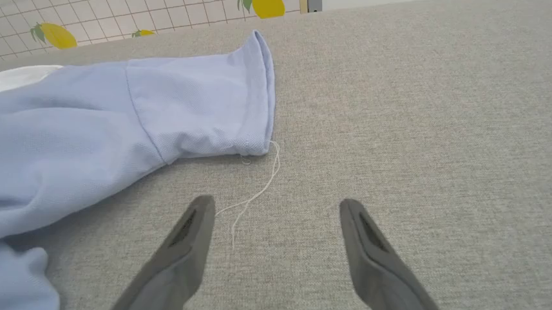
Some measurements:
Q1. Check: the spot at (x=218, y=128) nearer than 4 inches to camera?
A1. no

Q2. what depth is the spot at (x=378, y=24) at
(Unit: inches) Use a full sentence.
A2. In this image, the depth of the spot at (x=378, y=24) is roughly 12.8 inches.

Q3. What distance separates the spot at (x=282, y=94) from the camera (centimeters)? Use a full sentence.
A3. In camera coordinates, the spot at (x=282, y=94) has a depth of 24.1 centimeters.

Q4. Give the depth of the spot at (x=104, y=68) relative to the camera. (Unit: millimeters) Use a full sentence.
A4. The z-distance from the camera to the spot at (x=104, y=68) is 236 millimeters.

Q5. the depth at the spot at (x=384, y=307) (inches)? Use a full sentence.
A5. Measured from the camera, the spot at (x=384, y=307) is 2.7 inches away.

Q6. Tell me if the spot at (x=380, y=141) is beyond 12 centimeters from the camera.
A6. yes

